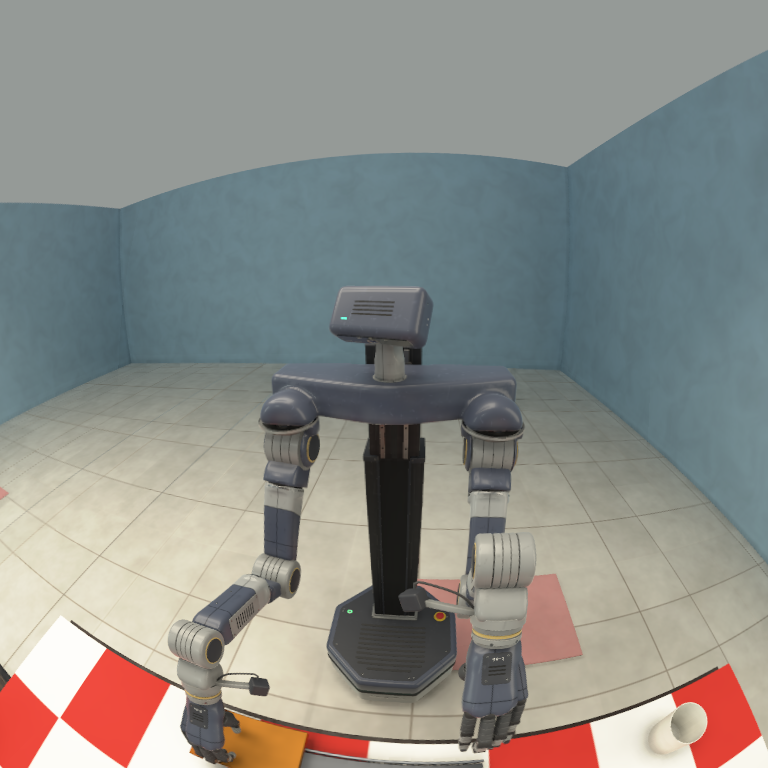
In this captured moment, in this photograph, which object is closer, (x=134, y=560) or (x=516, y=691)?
(x=516, y=691)

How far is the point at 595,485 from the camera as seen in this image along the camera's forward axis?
2266 millimetres

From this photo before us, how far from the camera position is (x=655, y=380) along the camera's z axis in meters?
2.75

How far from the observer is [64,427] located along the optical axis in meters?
3.08

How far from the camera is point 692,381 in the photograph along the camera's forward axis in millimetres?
2157

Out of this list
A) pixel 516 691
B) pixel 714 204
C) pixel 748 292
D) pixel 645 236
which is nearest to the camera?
pixel 516 691

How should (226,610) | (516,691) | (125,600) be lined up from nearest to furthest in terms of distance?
(516,691), (226,610), (125,600)

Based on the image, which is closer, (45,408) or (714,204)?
(714,204)

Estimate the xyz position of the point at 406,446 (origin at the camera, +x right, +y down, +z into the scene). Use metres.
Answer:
(0.057, 0.158, 0.846)

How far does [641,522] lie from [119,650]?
3228 millimetres

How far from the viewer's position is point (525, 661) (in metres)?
1.04

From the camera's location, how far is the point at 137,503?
2011mm

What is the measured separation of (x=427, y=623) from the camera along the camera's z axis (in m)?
1.09

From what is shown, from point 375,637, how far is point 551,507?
1614 mm

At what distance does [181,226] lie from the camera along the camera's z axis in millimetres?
5253

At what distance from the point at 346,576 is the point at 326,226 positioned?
16.644ft

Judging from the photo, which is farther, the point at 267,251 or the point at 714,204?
the point at 267,251

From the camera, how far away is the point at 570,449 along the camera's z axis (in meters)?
2.84

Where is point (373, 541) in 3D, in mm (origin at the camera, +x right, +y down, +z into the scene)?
(-33, 490, 975)

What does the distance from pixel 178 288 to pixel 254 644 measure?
6.46 meters

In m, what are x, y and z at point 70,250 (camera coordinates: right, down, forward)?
(-6.003, -2.556, 4.125)

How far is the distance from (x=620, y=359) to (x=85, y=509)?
568.4cm

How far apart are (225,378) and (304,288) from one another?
199.2 centimetres
